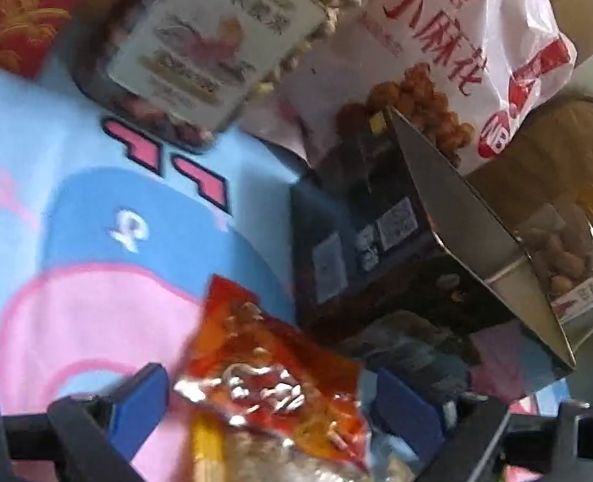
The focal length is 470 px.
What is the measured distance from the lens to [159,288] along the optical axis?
0.581 feet

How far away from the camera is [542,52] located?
1.067ft

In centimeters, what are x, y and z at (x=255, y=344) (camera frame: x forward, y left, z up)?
(18.7, 1.7, -4.2)

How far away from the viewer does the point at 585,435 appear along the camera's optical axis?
79 millimetres

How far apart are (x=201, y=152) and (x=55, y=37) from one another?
0.335ft

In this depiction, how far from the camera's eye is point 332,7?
0.20m

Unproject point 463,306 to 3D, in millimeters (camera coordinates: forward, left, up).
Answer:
(213, -80, -31)

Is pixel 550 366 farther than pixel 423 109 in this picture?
No

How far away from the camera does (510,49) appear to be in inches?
11.93

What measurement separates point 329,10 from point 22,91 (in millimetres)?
145

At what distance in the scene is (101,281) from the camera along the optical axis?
0.519 feet

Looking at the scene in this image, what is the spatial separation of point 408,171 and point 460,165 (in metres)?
0.15

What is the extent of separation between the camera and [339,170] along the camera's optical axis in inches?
10.62

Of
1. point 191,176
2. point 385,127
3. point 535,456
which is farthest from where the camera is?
point 385,127

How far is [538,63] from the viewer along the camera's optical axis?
1.103 feet

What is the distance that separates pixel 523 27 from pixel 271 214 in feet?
0.76
